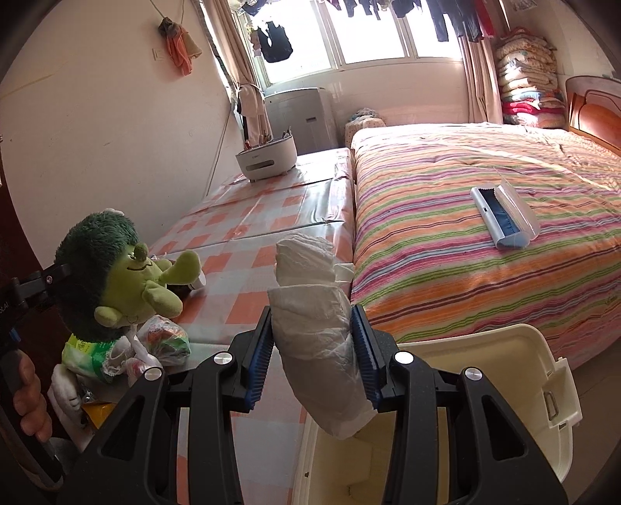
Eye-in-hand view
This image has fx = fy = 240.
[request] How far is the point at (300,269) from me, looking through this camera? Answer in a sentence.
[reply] The point at (300,269) has a depth from the camera of 4.4 in.
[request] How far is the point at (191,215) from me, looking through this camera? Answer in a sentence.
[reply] The point at (191,215) has a depth from the camera of 28.0 in.
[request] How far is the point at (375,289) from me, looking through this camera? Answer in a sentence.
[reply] The point at (375,289) has a depth from the camera of 10.8 in.
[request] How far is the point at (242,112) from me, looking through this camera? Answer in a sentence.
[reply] The point at (242,112) has a depth from the camera of 54.3 in.
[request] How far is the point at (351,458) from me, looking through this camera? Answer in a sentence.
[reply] The point at (351,458) has a depth from the camera of 5.6 in.
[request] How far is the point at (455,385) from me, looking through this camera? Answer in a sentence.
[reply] The point at (455,385) has a depth from the camera of 2.5 in.
